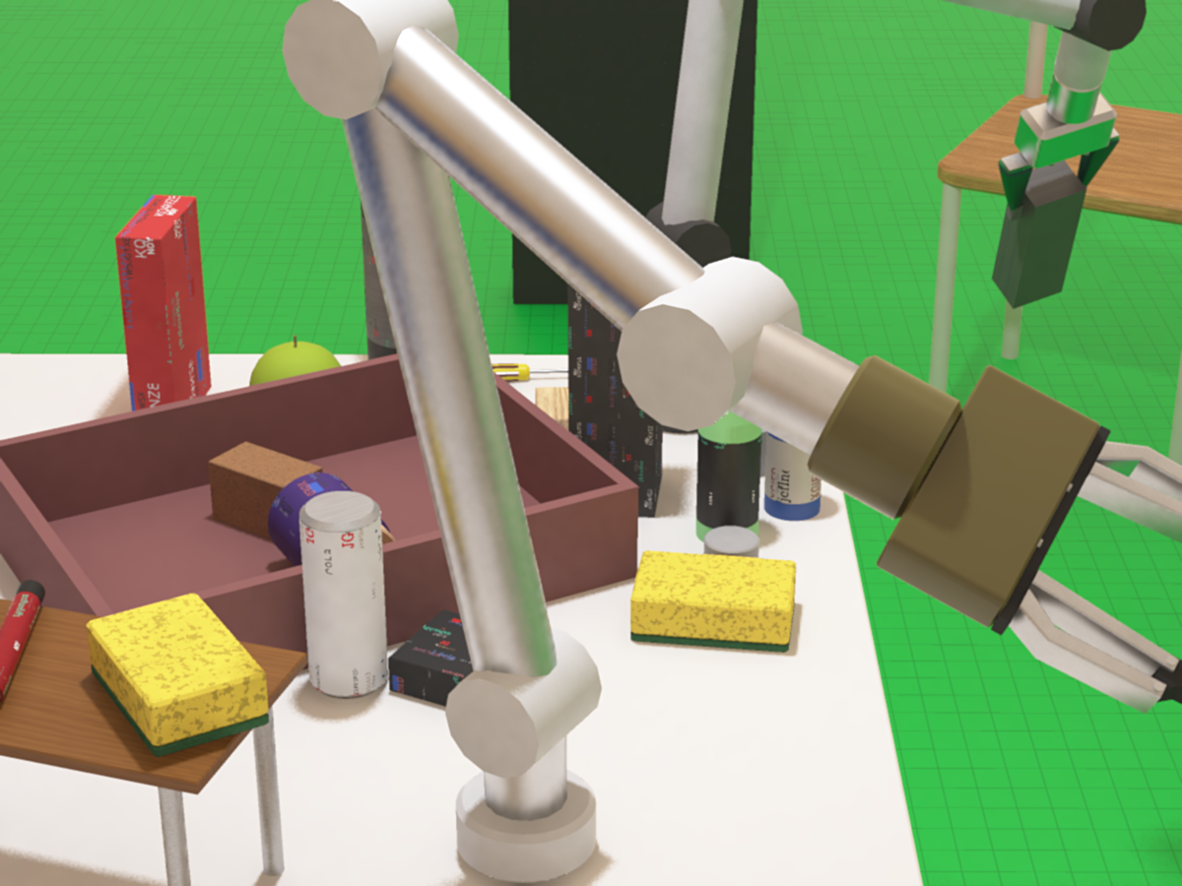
1. Where along the depth axis is the spot at pixel <179, 854>, counting from the camera? No need to be exact.
1.2 meters
2. Where along the depth axis is the box at pixel <251, 484>, counting from the camera? No need to be exact.
1.7 meters
3. Where along the depth axis is the sponge at pixel <177, 674>, counting from the camera? No need to be exact.
1.2 meters
4. Where along the depth axis is the block at pixel <1039, 236>, counting from the camera? No need to be exact.
2.0 meters
